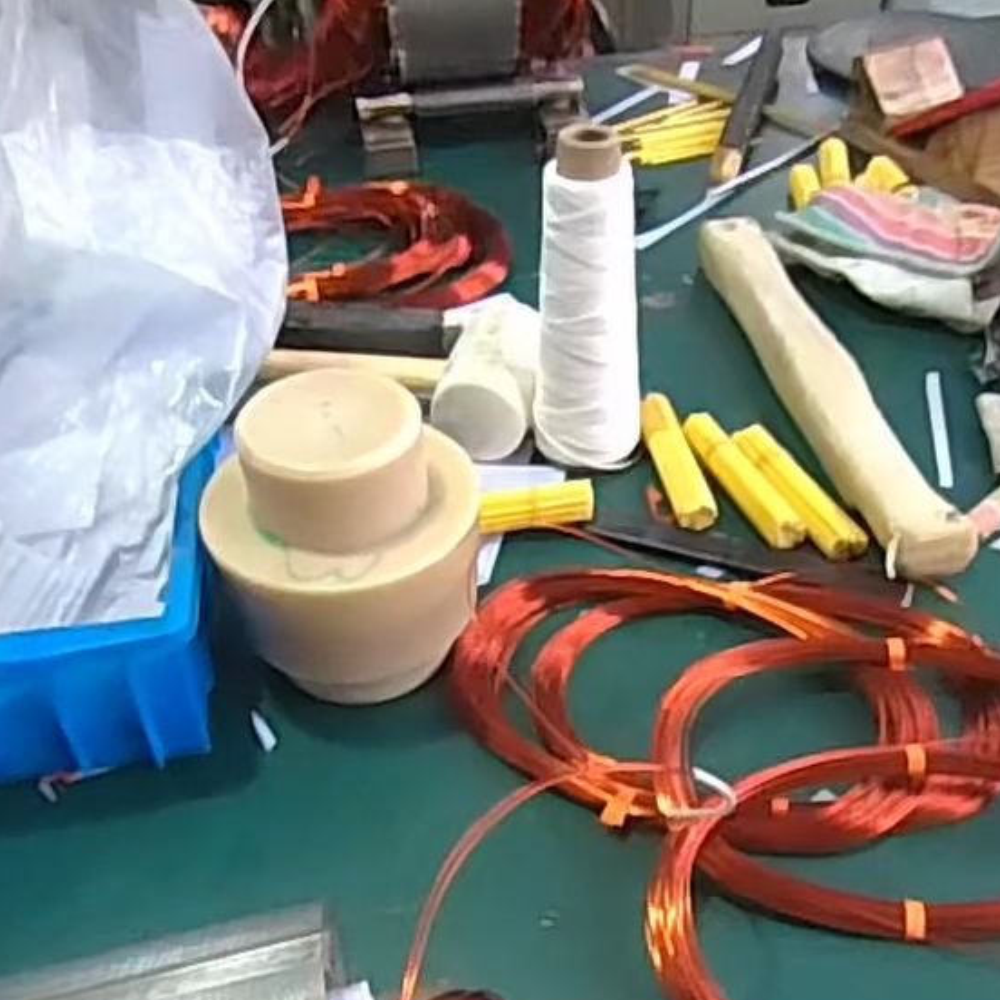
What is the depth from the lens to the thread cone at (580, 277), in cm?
59.1
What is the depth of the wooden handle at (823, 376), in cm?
66.8
